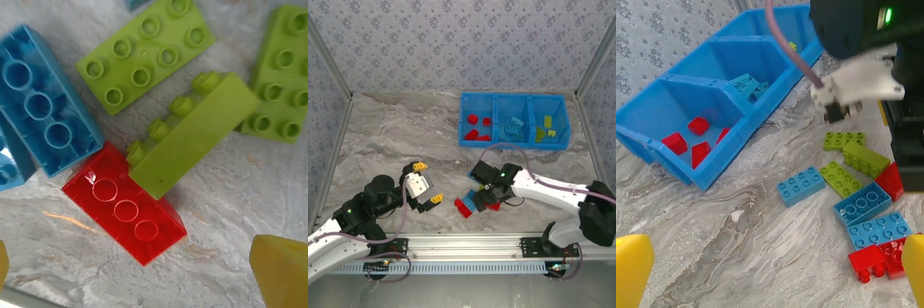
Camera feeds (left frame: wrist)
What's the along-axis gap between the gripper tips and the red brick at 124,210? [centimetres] 3.6
